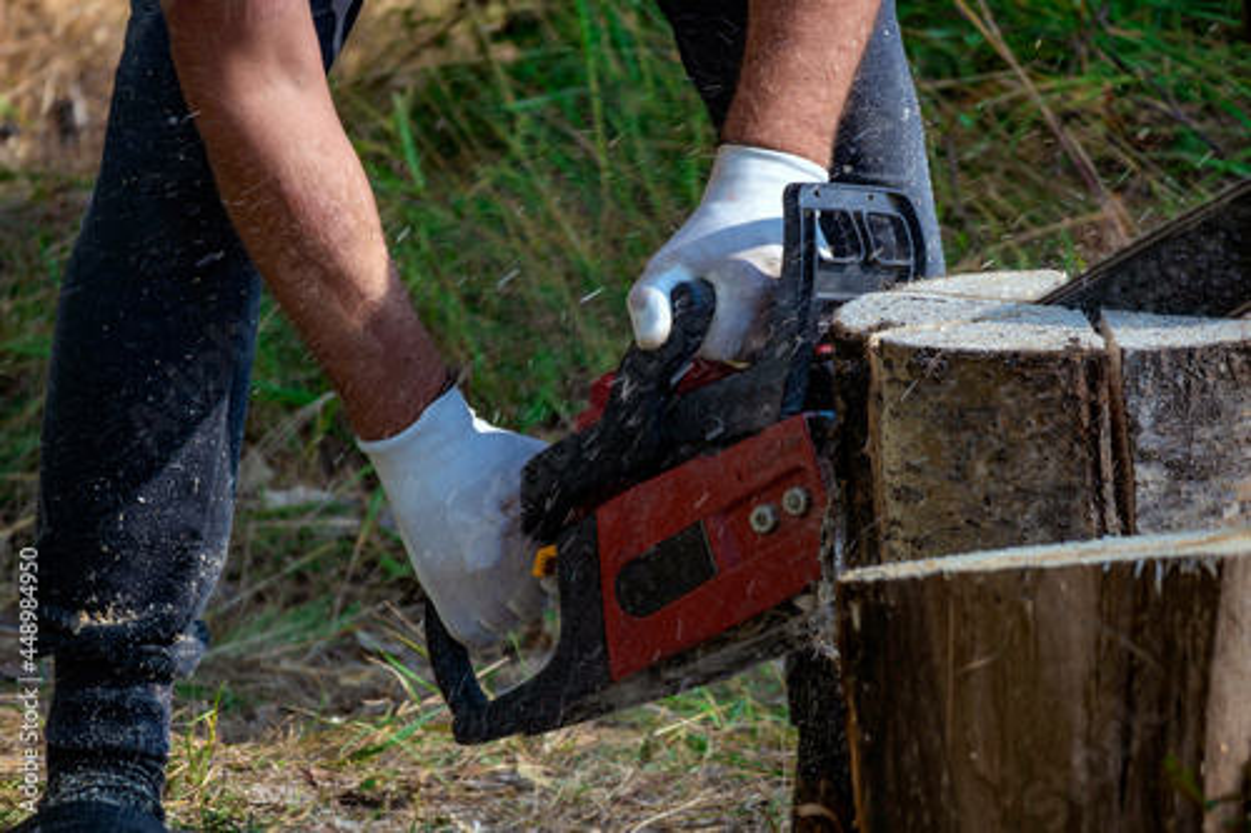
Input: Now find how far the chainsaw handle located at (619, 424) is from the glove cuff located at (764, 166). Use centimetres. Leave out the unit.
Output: 20
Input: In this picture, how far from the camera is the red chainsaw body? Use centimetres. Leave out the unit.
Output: 130
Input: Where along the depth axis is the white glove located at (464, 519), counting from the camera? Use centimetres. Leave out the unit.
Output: 145
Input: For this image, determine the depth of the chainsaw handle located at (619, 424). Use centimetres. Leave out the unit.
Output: 135
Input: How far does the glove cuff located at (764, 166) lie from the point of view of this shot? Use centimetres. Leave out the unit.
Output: 137
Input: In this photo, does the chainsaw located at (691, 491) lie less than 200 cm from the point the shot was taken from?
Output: yes
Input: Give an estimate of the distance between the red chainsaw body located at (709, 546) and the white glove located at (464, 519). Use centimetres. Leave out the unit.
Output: 22
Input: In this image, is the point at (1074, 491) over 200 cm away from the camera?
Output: no
